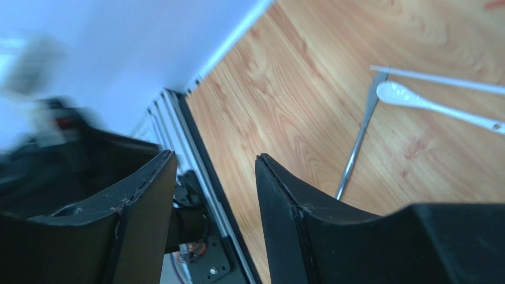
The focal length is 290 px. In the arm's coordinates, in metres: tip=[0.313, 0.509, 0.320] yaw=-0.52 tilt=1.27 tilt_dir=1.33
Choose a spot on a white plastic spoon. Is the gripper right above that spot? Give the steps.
White plastic spoon: at (394, 94)
Where the gripper would land: (372, 182)
Offset right in the image ~ 0.044 m
Offset up in the image ~ 0.101 m
Image right, in the arm's axes = (cos(yaw), sin(yaw)) = (cos(-0.52), sin(-0.52)) = (0.868, -0.497)
Image up, in the arm's axes = (-sin(yaw), cos(yaw)) = (0.497, 0.868)
Move = offset right * image right + offset up * image up = 0.044 * (0.868, -0.497) + 0.101 * (0.497, 0.868) = (0.088, 0.066) m
New position = tip + move = (0.313, 0.509) + (0.088, 0.066) = (0.401, 0.575) m
Distance to move = sqrt(0.088**2 + 0.066**2) = 0.110 m
Lined up (within 0.02 m)? 0.110 >= 0.02, so no
